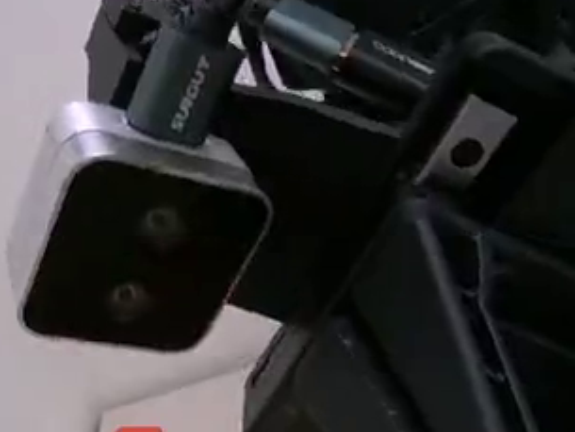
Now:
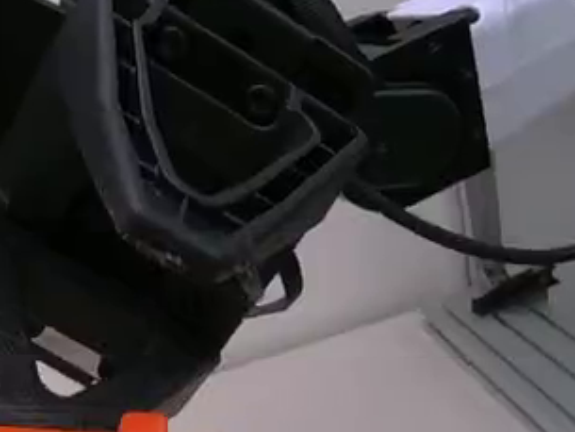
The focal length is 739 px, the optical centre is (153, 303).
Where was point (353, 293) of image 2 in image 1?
hidden
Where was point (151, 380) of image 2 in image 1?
moved
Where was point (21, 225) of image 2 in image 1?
moved
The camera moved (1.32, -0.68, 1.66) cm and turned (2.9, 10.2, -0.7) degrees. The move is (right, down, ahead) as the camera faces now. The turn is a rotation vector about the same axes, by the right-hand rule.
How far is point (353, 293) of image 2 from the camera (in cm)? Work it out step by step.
Match in image 1: hidden, so can't triangulate
Estimated depth ≈ 101.2 cm
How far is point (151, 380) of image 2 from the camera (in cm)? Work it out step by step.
Match in image 1: it moved, so can't triangulate
Estimated depth ≈ 15.2 cm
